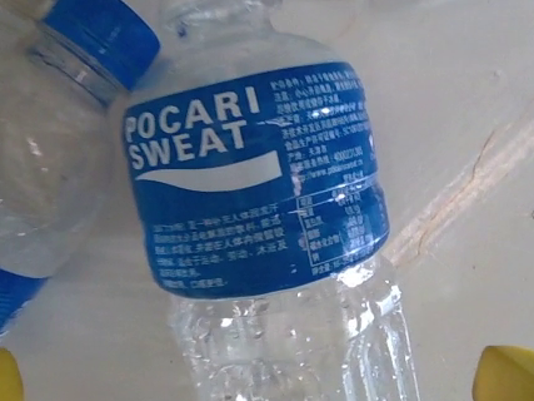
**Question:** Hey, if I want the gripper to line up with the Pocari bottle @ [256, 189], should it head down or up in the picture?
**Answer:** Up.

**Question:** Would the fingertips go beyond being level with the Pocari bottle @ [256, 189] if the gripper moved 0.04 m the way it points? True or false?
**Answer:** True.

